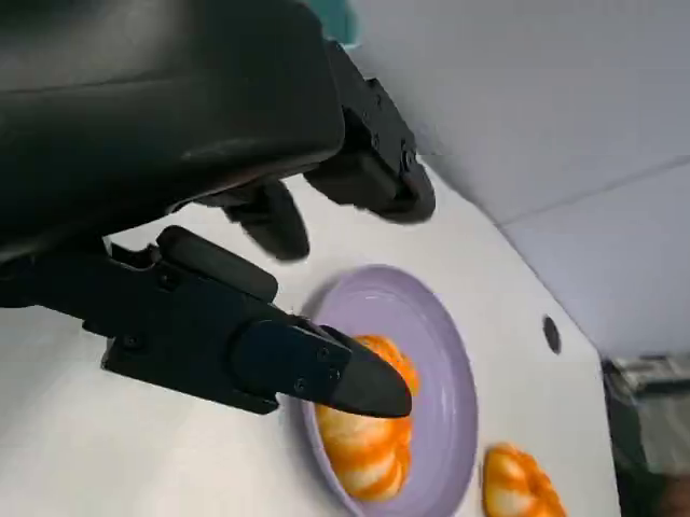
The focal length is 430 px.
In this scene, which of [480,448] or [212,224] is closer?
[212,224]

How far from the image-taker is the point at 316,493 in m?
0.28

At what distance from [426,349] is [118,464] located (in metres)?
0.27

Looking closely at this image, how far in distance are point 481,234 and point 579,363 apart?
30.4 centimetres

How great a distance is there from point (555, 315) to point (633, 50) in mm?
405

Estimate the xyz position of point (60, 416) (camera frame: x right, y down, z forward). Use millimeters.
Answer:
(-137, 74, 198)

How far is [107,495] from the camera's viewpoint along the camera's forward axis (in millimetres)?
200

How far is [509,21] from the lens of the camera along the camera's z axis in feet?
1.44

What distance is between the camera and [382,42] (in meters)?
0.49

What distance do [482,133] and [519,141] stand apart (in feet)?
0.16

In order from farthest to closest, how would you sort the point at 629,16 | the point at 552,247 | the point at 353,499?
the point at 552,247 > the point at 629,16 > the point at 353,499

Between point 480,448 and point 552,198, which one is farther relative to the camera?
point 552,198

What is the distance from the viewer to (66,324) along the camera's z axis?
0.694 feet

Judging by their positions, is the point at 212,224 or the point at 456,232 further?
the point at 456,232

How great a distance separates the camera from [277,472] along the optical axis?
0.26 metres

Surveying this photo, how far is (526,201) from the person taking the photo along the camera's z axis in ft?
1.97

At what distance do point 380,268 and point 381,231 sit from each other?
0.229 feet

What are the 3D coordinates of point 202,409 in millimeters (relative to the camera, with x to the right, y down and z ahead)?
(-86, 87, 244)

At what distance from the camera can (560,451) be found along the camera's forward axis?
1.777ft

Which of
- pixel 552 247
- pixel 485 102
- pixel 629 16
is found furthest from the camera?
pixel 552 247

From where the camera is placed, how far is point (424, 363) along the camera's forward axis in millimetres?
391

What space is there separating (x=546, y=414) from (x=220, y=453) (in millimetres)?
459

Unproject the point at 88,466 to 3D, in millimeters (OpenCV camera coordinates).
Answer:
(-124, 98, 199)
